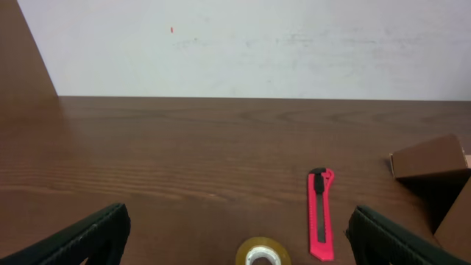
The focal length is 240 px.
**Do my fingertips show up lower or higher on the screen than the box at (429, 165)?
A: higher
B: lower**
B

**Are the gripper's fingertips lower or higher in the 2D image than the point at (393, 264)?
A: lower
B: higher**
B

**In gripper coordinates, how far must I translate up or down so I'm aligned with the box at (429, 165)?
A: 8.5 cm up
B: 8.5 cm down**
B

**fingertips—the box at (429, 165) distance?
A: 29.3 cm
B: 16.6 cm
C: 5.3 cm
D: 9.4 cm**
A

